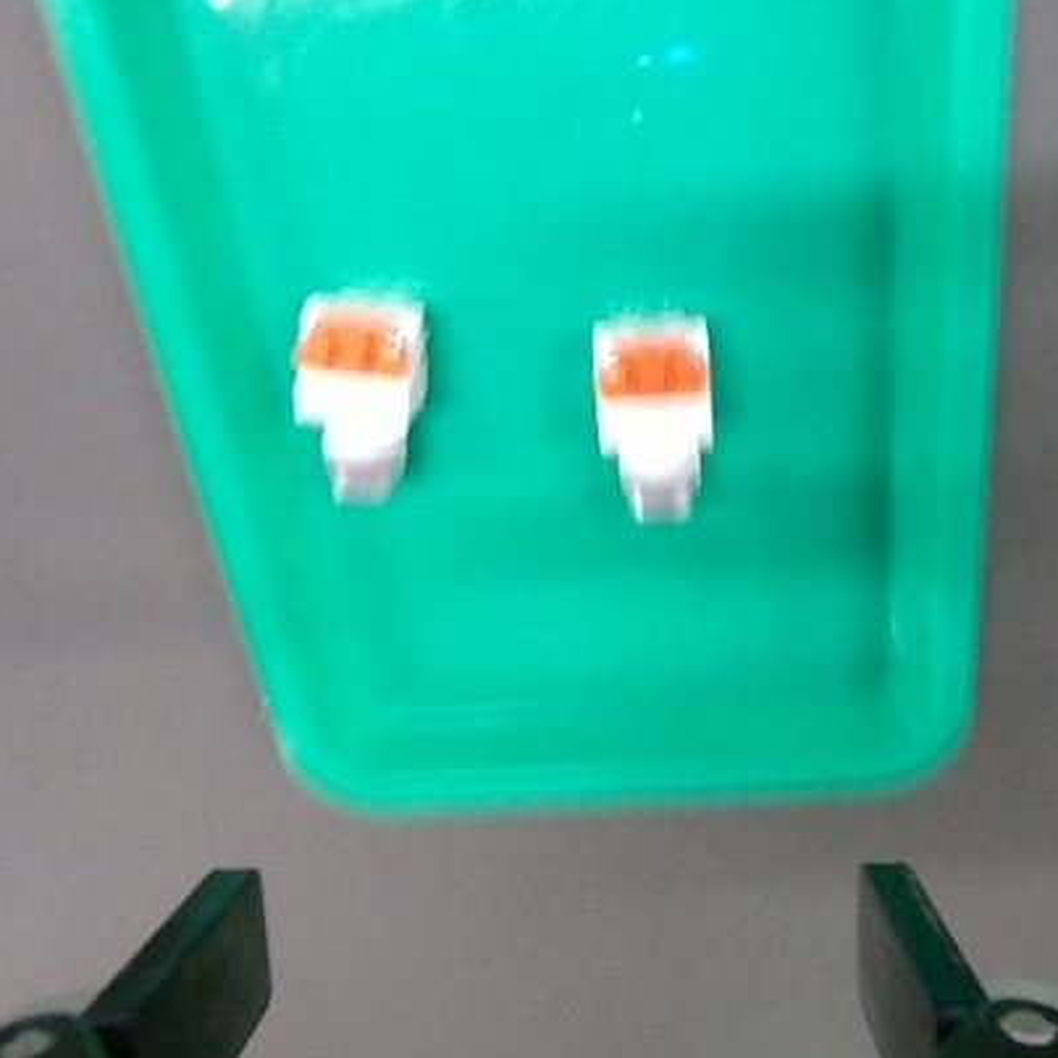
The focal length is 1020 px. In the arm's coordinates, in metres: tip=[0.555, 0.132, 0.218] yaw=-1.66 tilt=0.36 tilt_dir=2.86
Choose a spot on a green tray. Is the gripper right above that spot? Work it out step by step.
Green tray: pixel (536, 119)
Spot straight below the gripper: (639, 484)
Offset right in the image ≈ -0.032 m
Offset up in the image ≈ 0.114 m
Image right, in the arm's axes = (cos(yaw), sin(yaw)) = (cos(-1.66), sin(-1.66)) = (-0.089, -0.996)
Image up, in the arm's axes = (-sin(yaw), cos(yaw)) = (0.996, -0.089)
Move = offset right · image right + offset up · image up = -0.032 · (-0.089, -0.996) + 0.114 · (0.996, -0.089) = (0.116, 0.022) m
Target = tip + move = (0.555, 0.132) + (0.116, 0.022) = (0.671, 0.154) m
Distance to move = √(0.116² + 0.022²) = 0.118 m
Lined up (within 0.02 m)? 0.118 ≥ 0.02, so no
